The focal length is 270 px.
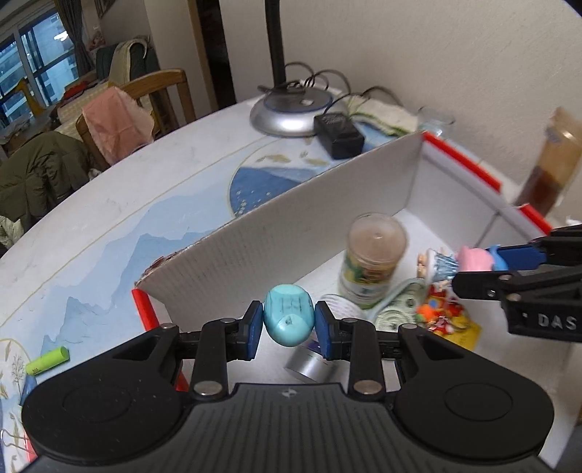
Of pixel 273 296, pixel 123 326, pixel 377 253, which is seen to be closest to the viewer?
pixel 273 296

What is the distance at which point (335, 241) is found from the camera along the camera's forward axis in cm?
25.8

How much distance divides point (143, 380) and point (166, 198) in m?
0.344

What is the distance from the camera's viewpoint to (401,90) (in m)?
0.488

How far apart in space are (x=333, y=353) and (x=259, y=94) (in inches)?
38.68

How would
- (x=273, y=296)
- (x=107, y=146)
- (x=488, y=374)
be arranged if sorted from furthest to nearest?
1. (x=107, y=146)
2. (x=273, y=296)
3. (x=488, y=374)

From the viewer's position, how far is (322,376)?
178 mm

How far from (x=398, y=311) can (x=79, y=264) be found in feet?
1.299

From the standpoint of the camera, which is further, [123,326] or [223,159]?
[223,159]

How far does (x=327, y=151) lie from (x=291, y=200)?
22.8 centimetres

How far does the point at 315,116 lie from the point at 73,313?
0.438 meters

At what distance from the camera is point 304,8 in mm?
504

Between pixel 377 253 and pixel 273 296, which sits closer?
pixel 273 296

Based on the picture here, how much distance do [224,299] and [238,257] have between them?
4.3cm

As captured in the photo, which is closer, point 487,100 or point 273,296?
point 273,296

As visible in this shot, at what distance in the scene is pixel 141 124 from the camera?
0.862 metres

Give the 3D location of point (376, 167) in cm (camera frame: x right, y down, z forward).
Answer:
(7.6, -6.4, 22.2)

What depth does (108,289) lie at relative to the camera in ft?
0.895

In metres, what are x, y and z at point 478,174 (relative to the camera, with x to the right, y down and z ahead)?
(0.169, -0.060, 0.195)

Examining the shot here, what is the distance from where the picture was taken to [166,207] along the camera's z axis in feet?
1.138

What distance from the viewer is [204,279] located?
0.592ft

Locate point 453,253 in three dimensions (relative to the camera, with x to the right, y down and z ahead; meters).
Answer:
(0.185, 0.012, 0.267)

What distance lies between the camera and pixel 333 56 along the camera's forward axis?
559 millimetres
